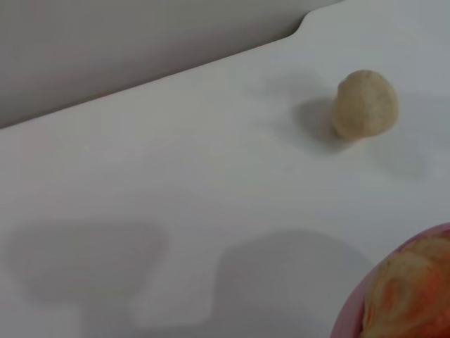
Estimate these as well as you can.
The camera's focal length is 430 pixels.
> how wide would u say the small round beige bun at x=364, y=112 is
Somewhere near 5.5 centimetres.
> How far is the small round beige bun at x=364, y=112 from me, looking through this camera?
Roughly 36.7 centimetres from the viewpoint.
